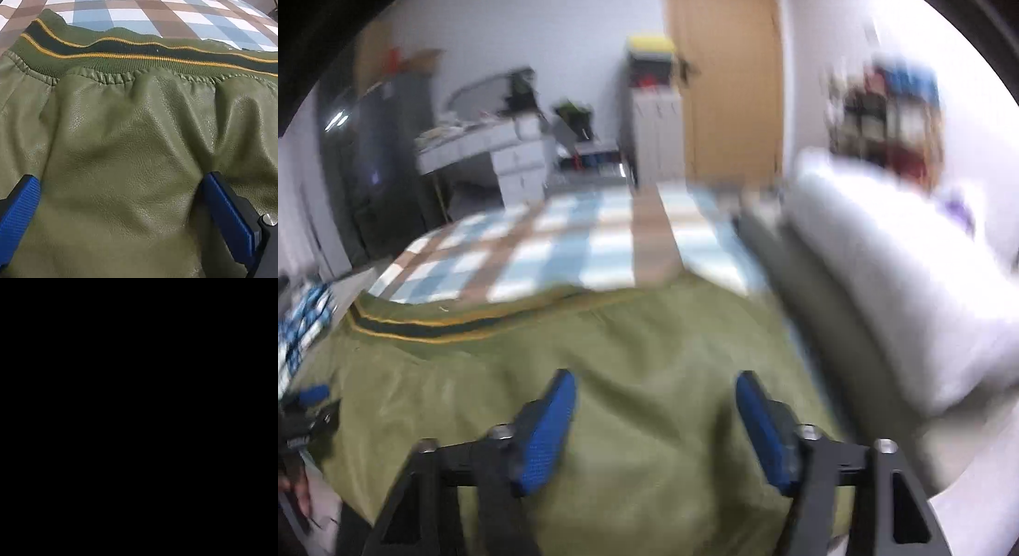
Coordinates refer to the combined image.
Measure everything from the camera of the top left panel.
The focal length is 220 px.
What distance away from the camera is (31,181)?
90mm

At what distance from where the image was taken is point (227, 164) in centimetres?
11.5

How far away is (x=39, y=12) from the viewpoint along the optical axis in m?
0.29

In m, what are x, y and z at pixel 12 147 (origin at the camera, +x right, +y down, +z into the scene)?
(-0.069, 0.006, 0.104)

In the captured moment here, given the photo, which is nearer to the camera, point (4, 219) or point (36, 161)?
point (4, 219)

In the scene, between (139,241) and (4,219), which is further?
(139,241)

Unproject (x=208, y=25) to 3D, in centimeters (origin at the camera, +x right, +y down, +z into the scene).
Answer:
(11.7, -17.9, 30.4)

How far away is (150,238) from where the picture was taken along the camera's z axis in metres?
0.09

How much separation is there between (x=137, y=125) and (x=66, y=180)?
45 mm

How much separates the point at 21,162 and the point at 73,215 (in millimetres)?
40

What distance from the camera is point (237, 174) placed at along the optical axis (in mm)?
112

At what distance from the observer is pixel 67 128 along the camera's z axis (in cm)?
10.9

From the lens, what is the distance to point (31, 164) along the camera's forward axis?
10.3cm

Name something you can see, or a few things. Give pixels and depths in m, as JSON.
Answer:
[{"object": "olive green leather-look jacket", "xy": [138, 132], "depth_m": 0.109}]

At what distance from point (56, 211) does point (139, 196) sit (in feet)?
0.13

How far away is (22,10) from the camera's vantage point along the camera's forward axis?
0.29 metres

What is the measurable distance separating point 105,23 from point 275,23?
1.488 feet
